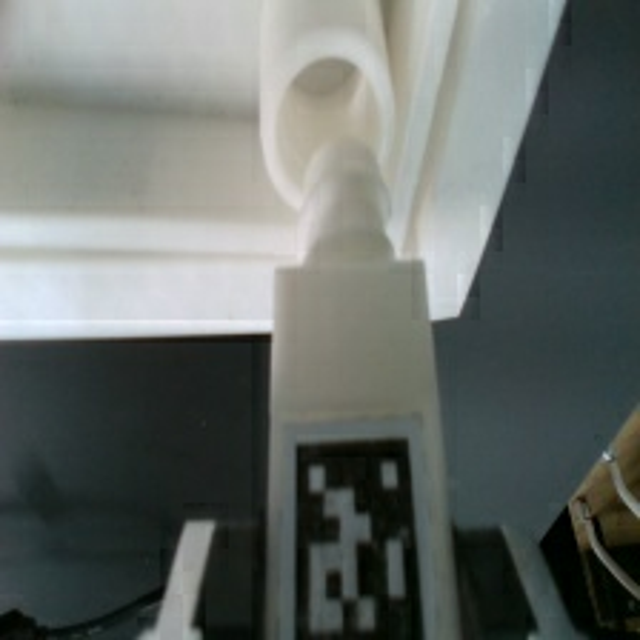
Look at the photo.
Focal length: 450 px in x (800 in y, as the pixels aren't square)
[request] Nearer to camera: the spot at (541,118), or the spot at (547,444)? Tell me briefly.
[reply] the spot at (541,118)
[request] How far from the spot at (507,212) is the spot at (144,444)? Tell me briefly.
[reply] About 0.180 metres, straight-line.
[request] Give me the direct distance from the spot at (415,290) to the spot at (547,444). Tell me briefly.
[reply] 0.223 metres
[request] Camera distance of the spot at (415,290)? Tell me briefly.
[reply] Close to 0.084 metres.
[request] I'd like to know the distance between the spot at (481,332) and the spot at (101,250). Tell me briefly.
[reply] Somewhere around 0.159 metres.
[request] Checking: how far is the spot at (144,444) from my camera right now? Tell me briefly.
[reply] Somewhere near 0.229 metres.
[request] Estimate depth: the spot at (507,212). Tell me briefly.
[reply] The camera is 0.174 metres from the spot at (507,212).
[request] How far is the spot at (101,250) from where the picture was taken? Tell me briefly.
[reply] Depth: 0.126 metres.
